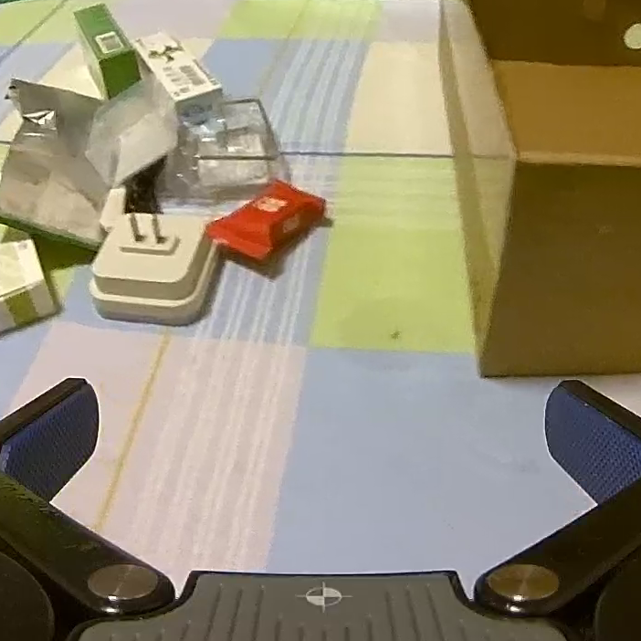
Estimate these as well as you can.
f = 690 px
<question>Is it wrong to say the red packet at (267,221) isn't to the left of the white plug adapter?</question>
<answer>No</answer>
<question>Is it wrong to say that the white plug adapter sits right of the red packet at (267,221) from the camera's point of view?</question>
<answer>Yes</answer>
